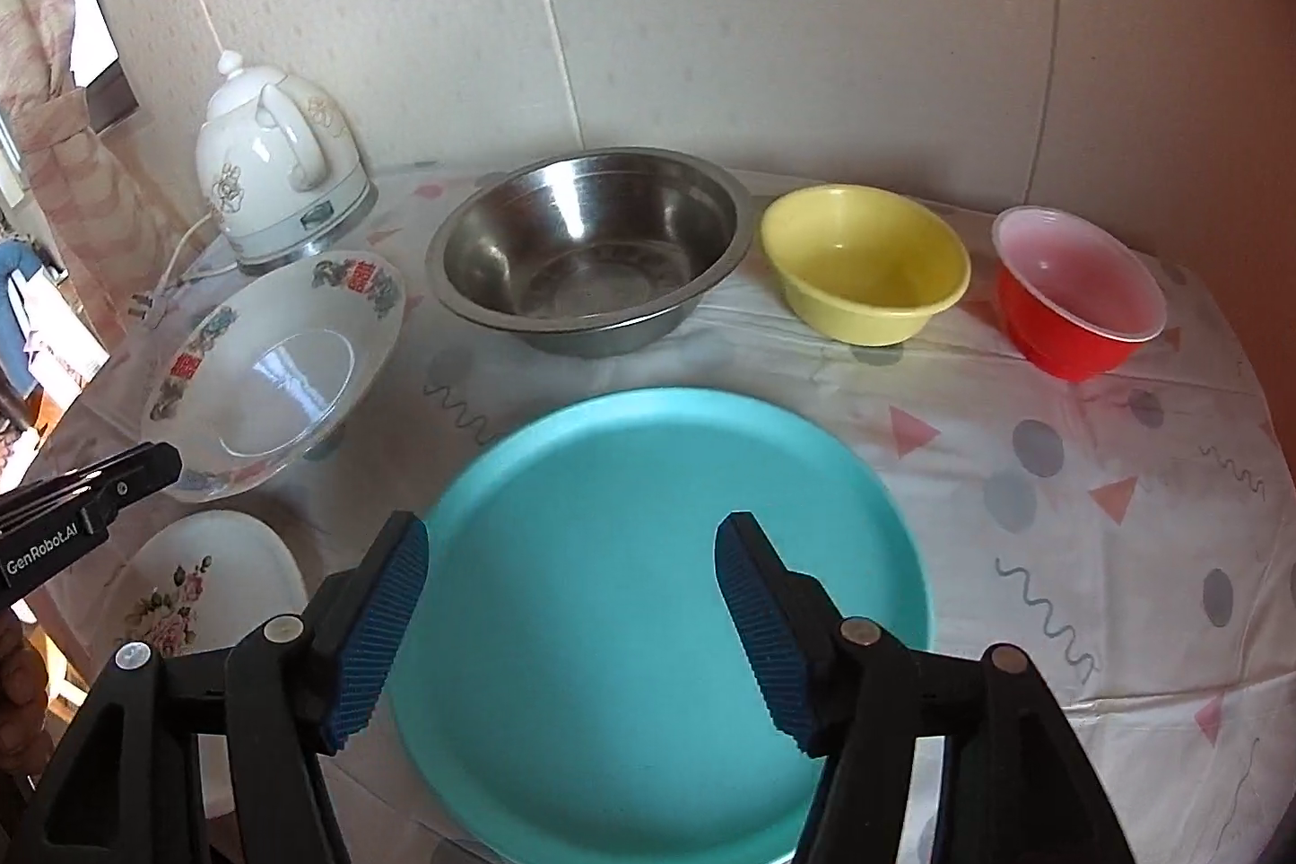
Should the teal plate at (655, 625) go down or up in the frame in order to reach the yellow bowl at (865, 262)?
up

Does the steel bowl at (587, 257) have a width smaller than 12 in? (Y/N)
Y

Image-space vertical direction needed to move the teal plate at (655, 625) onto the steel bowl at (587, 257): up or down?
up

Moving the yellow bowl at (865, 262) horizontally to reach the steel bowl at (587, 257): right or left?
left

